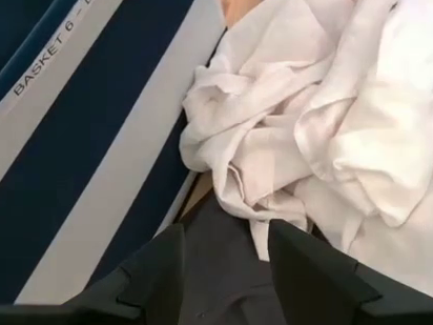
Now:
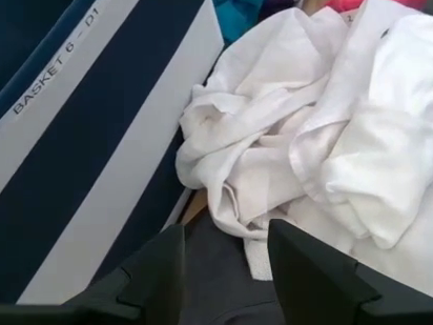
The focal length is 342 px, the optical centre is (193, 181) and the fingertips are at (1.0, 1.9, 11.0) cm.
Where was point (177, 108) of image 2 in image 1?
[179, 91]
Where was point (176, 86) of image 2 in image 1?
[177, 70]
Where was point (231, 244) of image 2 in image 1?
[237, 226]
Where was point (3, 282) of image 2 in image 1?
[3, 278]
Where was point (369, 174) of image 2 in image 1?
[378, 151]
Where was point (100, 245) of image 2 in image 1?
[101, 236]
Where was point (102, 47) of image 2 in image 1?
[103, 25]
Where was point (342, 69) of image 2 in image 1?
[348, 46]
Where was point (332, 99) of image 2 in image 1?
[339, 76]
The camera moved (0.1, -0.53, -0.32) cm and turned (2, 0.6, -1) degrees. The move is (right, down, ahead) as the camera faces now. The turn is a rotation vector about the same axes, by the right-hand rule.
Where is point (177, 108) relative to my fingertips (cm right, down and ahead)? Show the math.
Same point in image 1: (179, 91)
Lens distortion: small
With the camera's turn undone = (179, 91) rotated by (-2, -0.6, 1) degrees = (177, 103)
Shift in y = 103 - 108 = -5 px, too small to triangulate
Estimated depth ≈ 34.6 cm
Right of the camera = (x - centre x) * depth / focal length = (177 - 193) * 34.6 / 342 = -1.6 cm
Down from the camera = (y - centre y) * depth / focal length = (108 - 181) * 34.6 / 342 = -7.4 cm
From the fingertips = (right, down, depth) - fingertips = (-1.6, -7.4, 34.6) - (1.0, 1.9, 11.0) = (-2.6, -9.3, 23.6) cm
Between the fingers? no
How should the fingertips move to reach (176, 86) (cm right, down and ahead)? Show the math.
Same point in image 1: (177, 70)
Lens distortion: small
With the camera's turn undone = (177, 70) rotated by (-2, -0.6, 1) degrees = (175, 83)
Shift in y = 83 - 86 = -3 px, too small to triangulate
Estimated depth ≈ 33.4 cm
Right of the camera = (x - centre x) * depth / focal length = (176 - 193) * 33.4 / 342 = -1.7 cm
Down from the camera = (y - centre y) * depth / focal length = (86 - 181) * 33.4 / 342 = -9.3 cm
From the fingertips = (right, down, depth) - fingertips = (-1.7, -9.3, 33.4) - (1.0, 1.9, 11.0) = (-2.7, -11.2, 22.4) cm
Between the fingers? no
